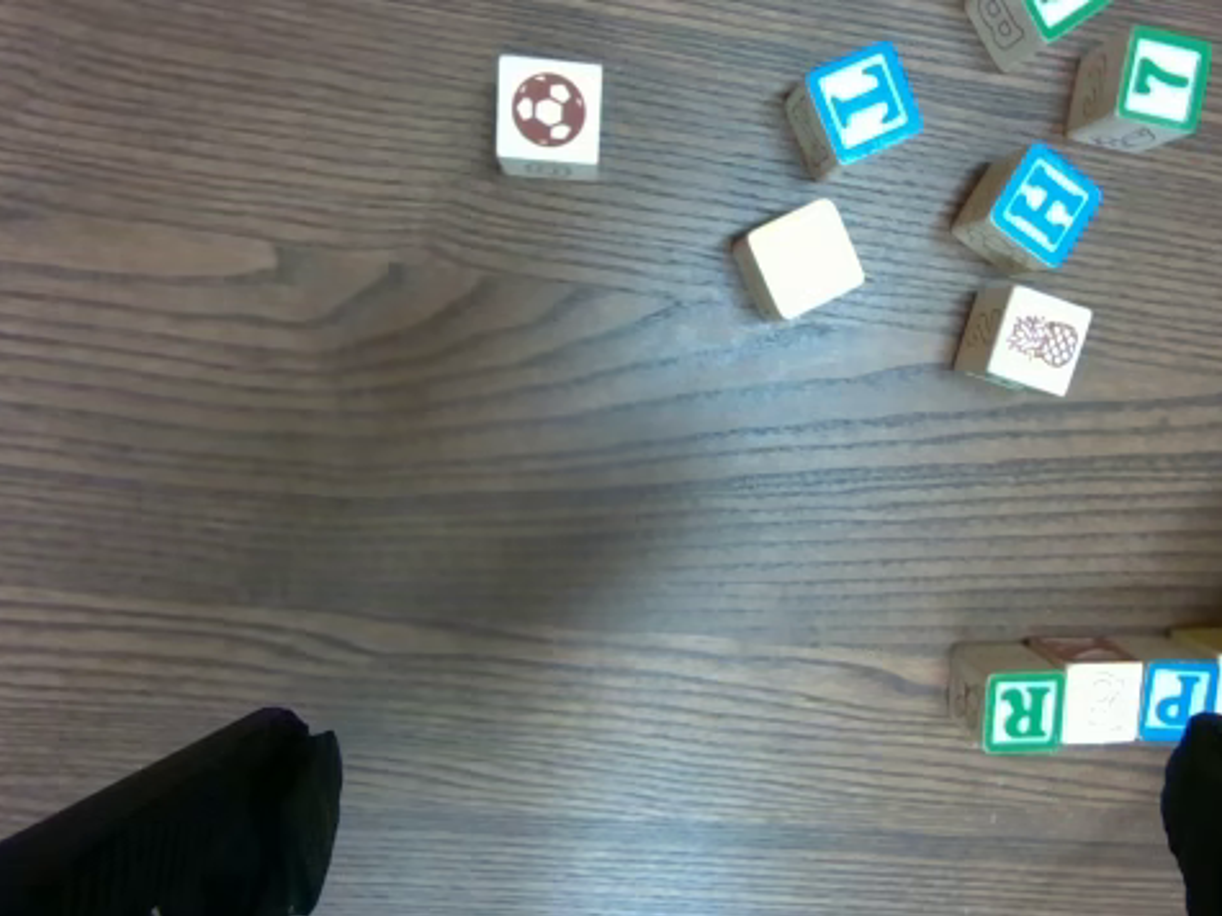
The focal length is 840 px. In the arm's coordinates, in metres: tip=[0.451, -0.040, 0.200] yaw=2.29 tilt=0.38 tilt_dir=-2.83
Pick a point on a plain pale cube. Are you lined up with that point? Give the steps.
Plain pale cube: pixel (796, 253)
Spot straight below the gripper: (629, 498)
Offset right in the image ≈ 0.051 m
Offset up in the image ≈ 0.081 m
Image right, in the arm's axes = (cos(yaw), sin(yaw)) = (cos(2.29), sin(2.29)) = (-0.659, 0.752)
Image up, in the arm's axes = (-sin(yaw), cos(yaw)) = (-0.752, -0.659)
Move = offset right × image right + offset up × image up = 0.051 × (-0.659, 0.752) + 0.081 × (-0.752, -0.659) = (-0.095, -0.015) m
Target = tip + move = (0.451, -0.040) + (-0.095, -0.015) = (0.356, -0.055) m
Length of the move = √((-0.095)² + (-0.015)²) = 0.096 m
Lined up (within 0.02 m)? 0.096 ≥ 0.02, so no
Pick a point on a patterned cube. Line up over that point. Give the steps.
Patterned cube: pixel (852, 106)
Spot straight below the gripper: (629, 498)
Offset right in the image ≈ 0.069 m
Offset up in the image ≈ 0.127 m
Image right, in the arm's axes = (cos(yaw), sin(yaw)) = (cos(2.29), sin(2.29)) = (-0.659, 0.752)
Image up, in the arm's axes = (-sin(yaw), cos(yaw)) = (-0.752, -0.659)
Move = offset right × image right + offset up × image up = 0.069 × (-0.659, 0.752) + 0.127 × (-0.752, -0.659) = (-0.141, -0.032) m
Target = tip + move = (0.451, -0.040) + (-0.141, -0.032) = (0.310, -0.072) m
Length of the move = √((-0.141)² + (-0.032)²) = 0.145 m
Lined up already (within 0.02 m)? 0.145 ≥ 0.02, so no
